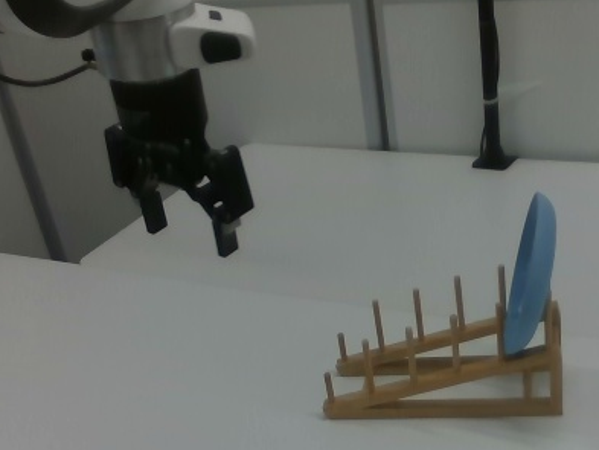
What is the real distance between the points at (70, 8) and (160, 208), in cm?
27.0
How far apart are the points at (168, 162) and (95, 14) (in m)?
0.163
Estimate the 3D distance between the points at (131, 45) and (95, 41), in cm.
3.5
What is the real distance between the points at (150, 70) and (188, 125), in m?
0.059
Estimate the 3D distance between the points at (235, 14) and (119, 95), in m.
0.117
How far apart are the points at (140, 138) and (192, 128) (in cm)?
4.4
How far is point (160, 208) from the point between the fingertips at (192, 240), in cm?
4.8
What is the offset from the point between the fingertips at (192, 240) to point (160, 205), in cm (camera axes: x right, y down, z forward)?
-3.3, -3.5, 1.3
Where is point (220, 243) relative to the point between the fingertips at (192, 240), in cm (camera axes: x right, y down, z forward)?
3.2, 0.8, -4.0
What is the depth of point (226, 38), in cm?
73.7
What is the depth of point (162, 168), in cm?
81.9
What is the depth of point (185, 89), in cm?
75.9
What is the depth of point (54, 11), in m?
0.628
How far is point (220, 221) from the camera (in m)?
0.821
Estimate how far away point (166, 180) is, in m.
0.826
